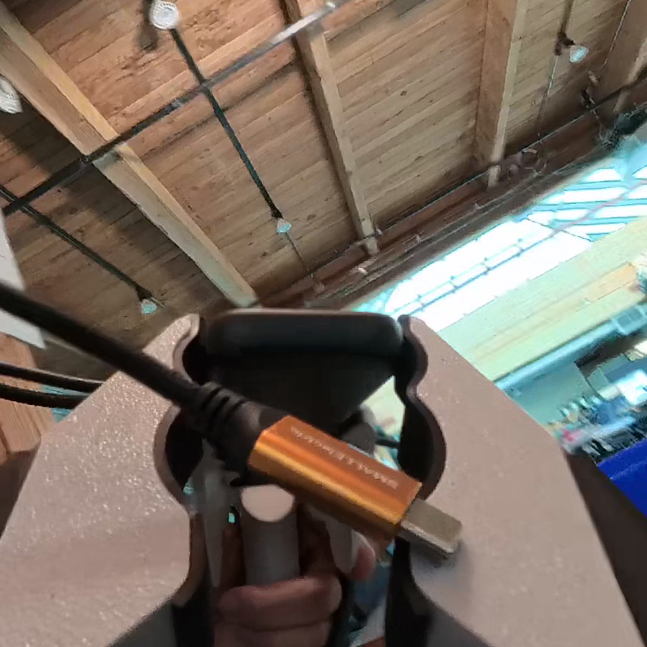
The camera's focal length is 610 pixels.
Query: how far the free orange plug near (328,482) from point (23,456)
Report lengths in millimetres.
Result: 45 millimetres.
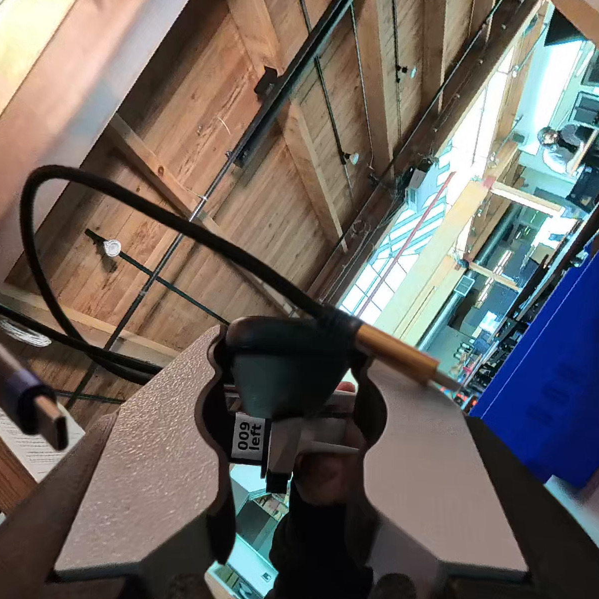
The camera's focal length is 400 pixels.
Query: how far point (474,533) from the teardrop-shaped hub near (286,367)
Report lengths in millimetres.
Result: 75 millimetres.
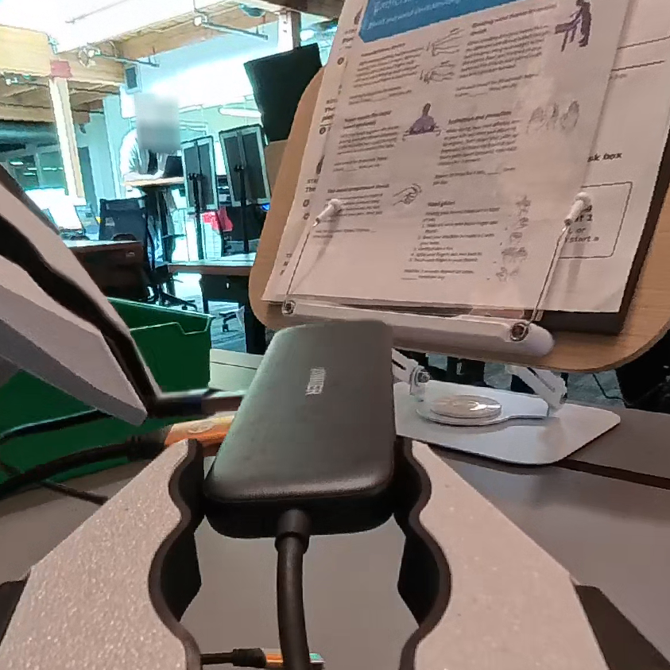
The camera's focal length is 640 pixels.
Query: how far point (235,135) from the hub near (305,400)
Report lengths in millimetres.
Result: 3160 millimetres.
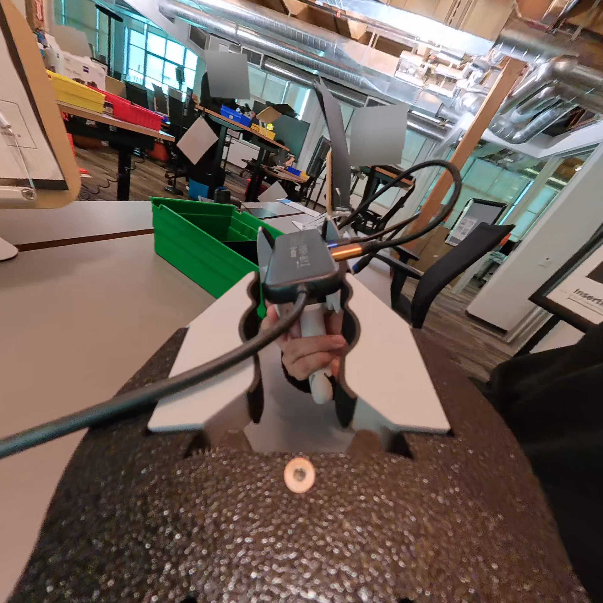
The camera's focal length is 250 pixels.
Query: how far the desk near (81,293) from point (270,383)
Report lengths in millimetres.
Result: 278 millimetres.
